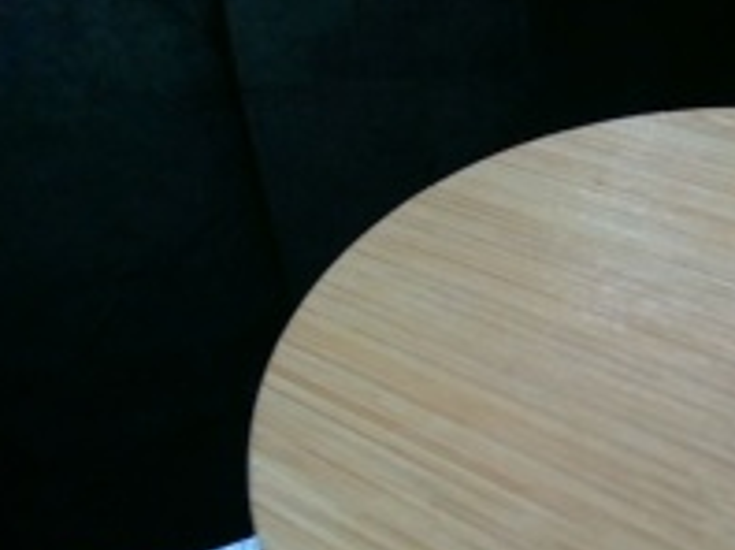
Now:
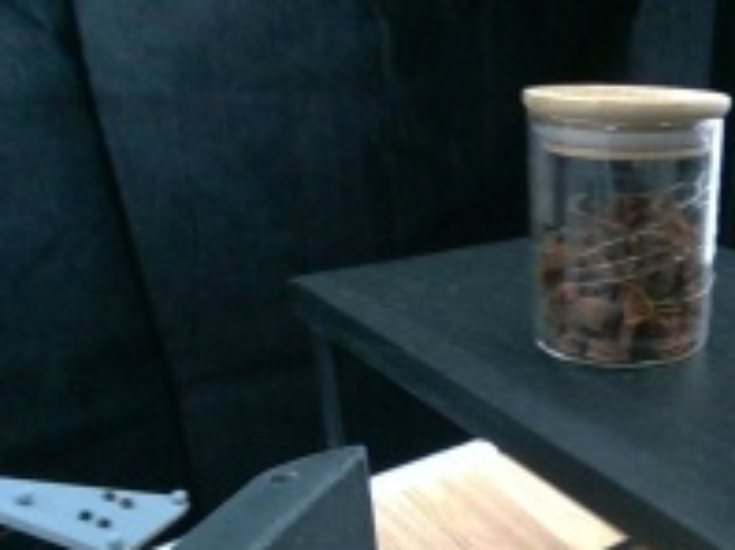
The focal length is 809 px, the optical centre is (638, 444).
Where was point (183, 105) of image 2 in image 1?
[322, 94]
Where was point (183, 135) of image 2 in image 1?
[321, 124]
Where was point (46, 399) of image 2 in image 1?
[192, 381]
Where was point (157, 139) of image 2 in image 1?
[297, 129]
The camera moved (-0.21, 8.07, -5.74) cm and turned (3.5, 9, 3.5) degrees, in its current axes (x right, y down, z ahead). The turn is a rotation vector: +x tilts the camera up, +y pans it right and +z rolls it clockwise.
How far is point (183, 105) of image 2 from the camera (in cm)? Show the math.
Match in image 1: (322, 94)
Lens distortion: small
With the camera's turn undone = (322, 94) rotated by (-3.5, -9, -3.5) degrees = (154, 151)
Disparity in y = 151 - 105 = 46 px
Pixels from centre = 151 - 444 = -293 px
Depth = (focal length * move down - pixels from centre * move ahead) / disparity = (809 * 8.07 - (-293) * (-5.74)) / 46 = (6528.63 - 1681.82) / 46 = 4846.81 / 46 = 105.4 cm
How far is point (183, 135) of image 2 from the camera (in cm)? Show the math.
Match in image 1: (321, 124)
Lens distortion: small
With the camera's turn undone = (321, 124) rotated by (-3.5, -9, -3.5) degrees = (153, 182)
Disparity in y = 182 - 135 = 47 px
Pixels from centre = 182 - 444 = -262 px
Depth = (focal length * move down - pixels from centre * move ahead) / disparity = (809 * 8.07 - (-262) * (-5.74)) / 47 = (6528.63 - 1503.88) / 47 = 5024.75 / 47 = 106.9 cm
